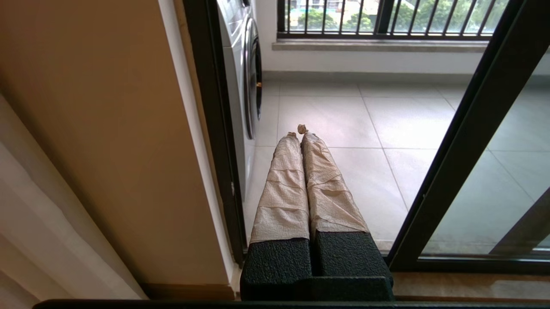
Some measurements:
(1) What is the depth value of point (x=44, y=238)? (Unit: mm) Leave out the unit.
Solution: 487
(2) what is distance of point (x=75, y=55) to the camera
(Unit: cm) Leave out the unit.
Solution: 39.5
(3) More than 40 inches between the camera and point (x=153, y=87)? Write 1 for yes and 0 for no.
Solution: 0
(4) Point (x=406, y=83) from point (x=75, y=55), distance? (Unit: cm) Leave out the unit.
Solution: 218.4
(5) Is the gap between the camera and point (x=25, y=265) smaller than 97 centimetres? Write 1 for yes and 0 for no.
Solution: 1
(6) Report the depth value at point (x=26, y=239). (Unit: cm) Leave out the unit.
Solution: 46.4
